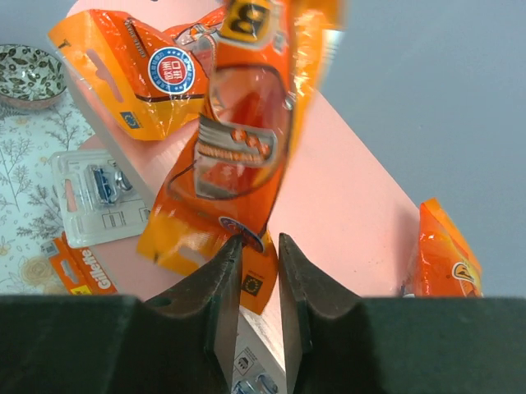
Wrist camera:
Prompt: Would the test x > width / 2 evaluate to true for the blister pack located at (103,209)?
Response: no

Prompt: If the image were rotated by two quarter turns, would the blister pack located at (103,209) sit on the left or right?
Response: right

